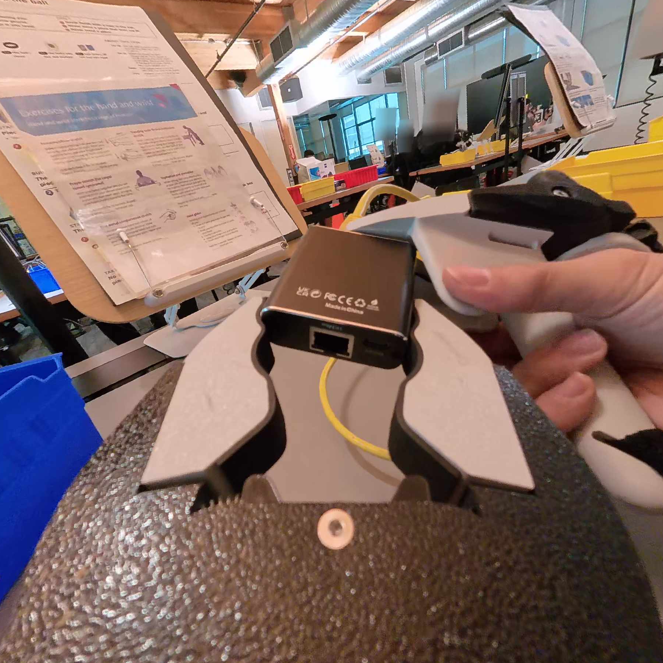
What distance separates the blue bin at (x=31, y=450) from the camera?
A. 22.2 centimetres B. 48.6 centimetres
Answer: A
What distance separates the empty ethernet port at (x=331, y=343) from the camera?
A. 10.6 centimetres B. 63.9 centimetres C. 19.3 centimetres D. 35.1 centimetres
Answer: A
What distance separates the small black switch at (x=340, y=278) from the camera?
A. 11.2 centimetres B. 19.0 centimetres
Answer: A
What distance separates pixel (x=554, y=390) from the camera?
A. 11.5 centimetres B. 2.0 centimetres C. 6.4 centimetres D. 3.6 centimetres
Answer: A
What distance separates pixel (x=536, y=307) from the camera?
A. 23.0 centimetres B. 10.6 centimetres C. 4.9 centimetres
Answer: B
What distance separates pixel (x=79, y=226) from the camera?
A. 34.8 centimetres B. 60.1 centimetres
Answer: A
